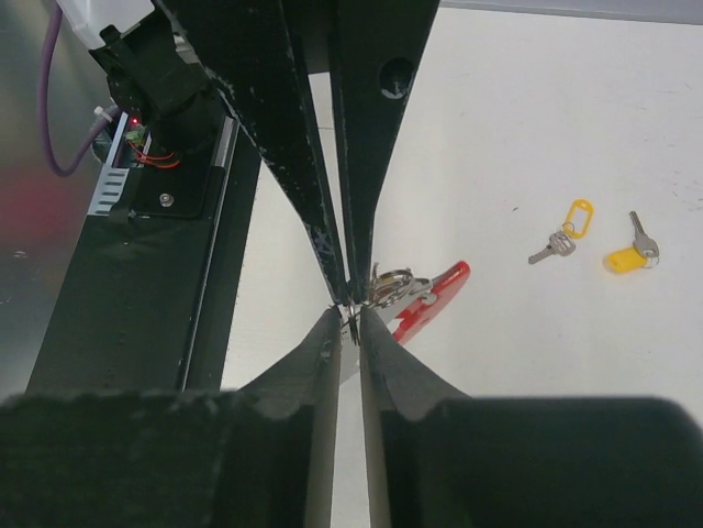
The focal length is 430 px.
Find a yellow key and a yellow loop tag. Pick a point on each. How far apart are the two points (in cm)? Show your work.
Yellow key: pixel (623, 261), depth ≈ 41.9 cm
Yellow loop tag: pixel (577, 222), depth ≈ 44.0 cm
Gap across the image ≈ 5.3 cm
Depth gap = 44.0 - 41.9 = 2.1 cm
Straight-line distance = sqrt(gap across the image^2 + depth gap^2) = sqrt(5.3^2 + 2.1^2) = 5.7 cm
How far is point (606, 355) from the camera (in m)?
0.391
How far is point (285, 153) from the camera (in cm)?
10.6
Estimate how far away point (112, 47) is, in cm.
31.1
